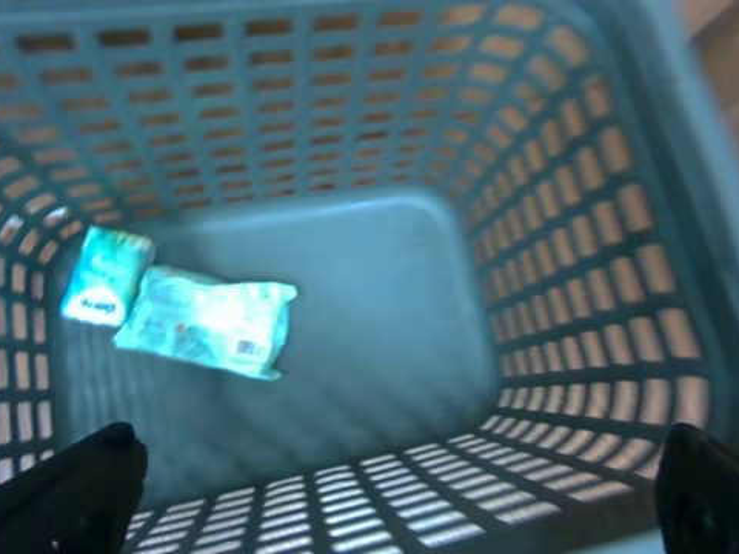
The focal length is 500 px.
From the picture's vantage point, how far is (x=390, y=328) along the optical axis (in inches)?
17.46

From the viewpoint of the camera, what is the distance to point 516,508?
240 millimetres

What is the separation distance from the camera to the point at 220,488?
389 mm

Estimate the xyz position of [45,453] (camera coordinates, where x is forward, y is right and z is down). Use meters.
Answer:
(0.356, -0.231, 0.126)

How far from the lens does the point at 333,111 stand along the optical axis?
1.134 ft

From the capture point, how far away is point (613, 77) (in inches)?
10.41

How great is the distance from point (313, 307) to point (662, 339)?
27.0 centimetres

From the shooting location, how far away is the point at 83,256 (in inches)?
15.19

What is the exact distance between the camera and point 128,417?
0.394 metres

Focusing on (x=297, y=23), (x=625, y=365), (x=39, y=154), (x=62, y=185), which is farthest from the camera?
(x=62, y=185)

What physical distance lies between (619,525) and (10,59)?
351 mm

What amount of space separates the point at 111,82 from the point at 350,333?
0.844 ft

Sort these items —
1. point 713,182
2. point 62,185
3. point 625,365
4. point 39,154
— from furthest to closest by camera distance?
point 62,185 > point 39,154 > point 625,365 > point 713,182

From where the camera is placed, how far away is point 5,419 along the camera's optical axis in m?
0.322

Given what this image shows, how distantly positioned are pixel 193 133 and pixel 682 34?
28.6 centimetres

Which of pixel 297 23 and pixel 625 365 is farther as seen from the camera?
pixel 625 365

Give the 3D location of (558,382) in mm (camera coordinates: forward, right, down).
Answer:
(361, 137, 77)

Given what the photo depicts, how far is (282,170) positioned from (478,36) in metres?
0.179

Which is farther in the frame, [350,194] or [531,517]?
[350,194]

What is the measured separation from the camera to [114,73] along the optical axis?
0.269 m

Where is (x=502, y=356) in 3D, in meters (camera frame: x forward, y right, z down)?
(0.435, 0.116, 0.069)

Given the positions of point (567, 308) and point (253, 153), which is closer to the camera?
point (567, 308)

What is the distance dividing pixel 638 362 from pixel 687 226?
8.6 cm
